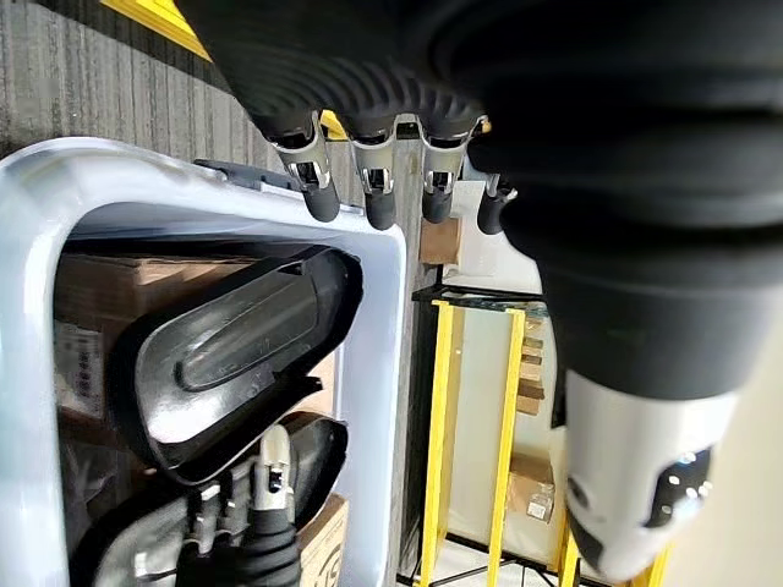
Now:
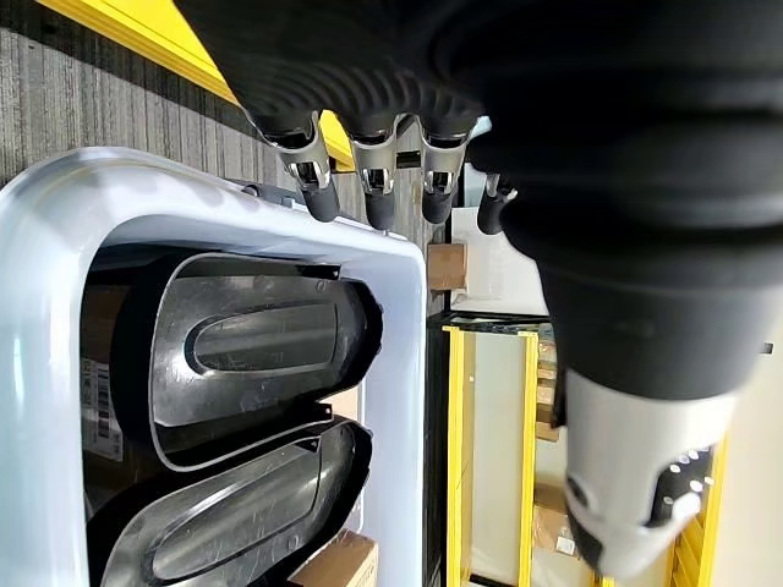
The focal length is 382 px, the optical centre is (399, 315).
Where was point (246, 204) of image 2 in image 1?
[217, 190]
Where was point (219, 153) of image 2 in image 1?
[207, 115]
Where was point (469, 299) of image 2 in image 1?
[460, 274]
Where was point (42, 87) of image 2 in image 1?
[25, 43]
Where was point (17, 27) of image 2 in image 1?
out of view
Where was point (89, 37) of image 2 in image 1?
out of view
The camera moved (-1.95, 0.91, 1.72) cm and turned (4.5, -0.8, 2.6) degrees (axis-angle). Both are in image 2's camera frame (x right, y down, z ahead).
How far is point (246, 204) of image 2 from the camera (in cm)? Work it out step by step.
Same point in image 1: (217, 190)
Lens distortion: small
Without the rotation = (217, 190) rotated by (-4.5, 0.8, -2.6) degrees = (223, 231)
Disparity in y = 231 - 204 = 27 px
Pixels from centre = 231 - 315 = -84 px
Depth = (focal length * move down - pixels from centre * move ahead) / disparity = (382 * 0.91 - (-84) * 1.72) / 27 = (347.62 - (-144.48)) / 27 = 492.1 / 27 = 18.2 cm
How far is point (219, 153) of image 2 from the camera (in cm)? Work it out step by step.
Same point in image 1: (207, 115)
Lens distortion: small
Without the rotation = (207, 115) rotated by (-4.5, 0.8, -2.6) degrees = (213, 161)
Disparity in y = 161 - 153 = 8 px, too small to triangulate
Depth by eye ~ 67.7 cm
